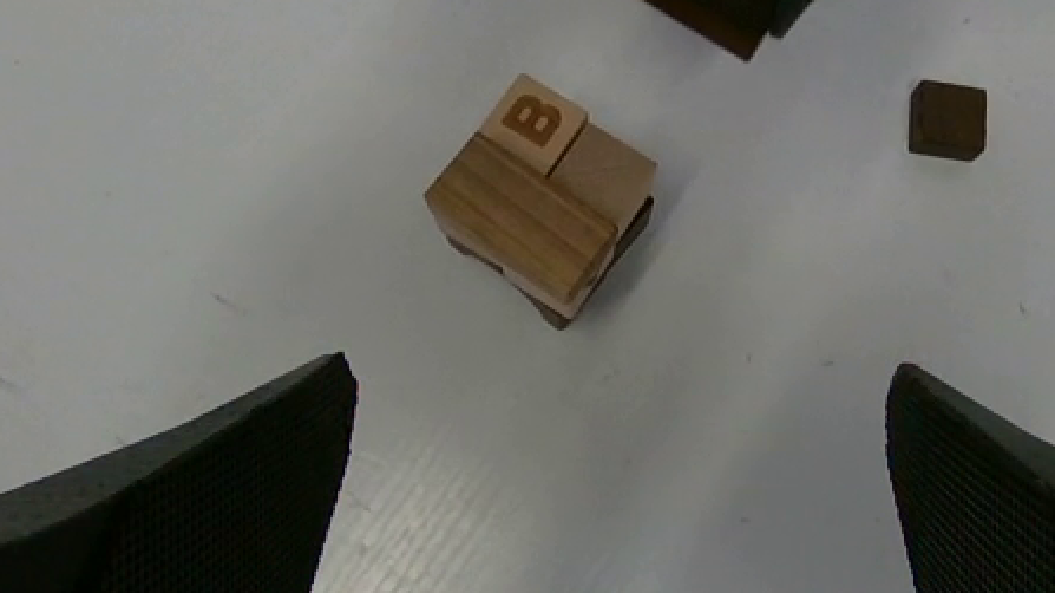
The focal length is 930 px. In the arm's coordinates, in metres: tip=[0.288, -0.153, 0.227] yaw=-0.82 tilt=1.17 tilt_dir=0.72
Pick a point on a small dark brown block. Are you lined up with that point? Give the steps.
Small dark brown block: pixel (949, 114)
Spot straight below the gripper: (601, 474)
Offset right in the picture ≈ 0.146 m
Offset up in the picture ≈ 0.154 m
Picture right, in the arm's axes = (cos(yaw), sin(yaw)) = (cos(-0.82), sin(-0.82)) = (0.682, -0.731)
Picture up, in the arm's axes = (-sin(yaw), cos(yaw)) = (0.731, 0.682)
Move = offset right × picture right + offset up × picture up = 0.146 × (0.682, -0.731) + 0.154 × (0.731, 0.682) = (0.212, -0.002) m
Target = tip + move = (0.288, -0.153) + (0.212, -0.002) = (0.500, -0.155) m
Distance to move = √(0.212² + (-0.002)²) = 0.212 m
Lined up (within 0.02 m)? 0.212 ≥ 0.02, so no
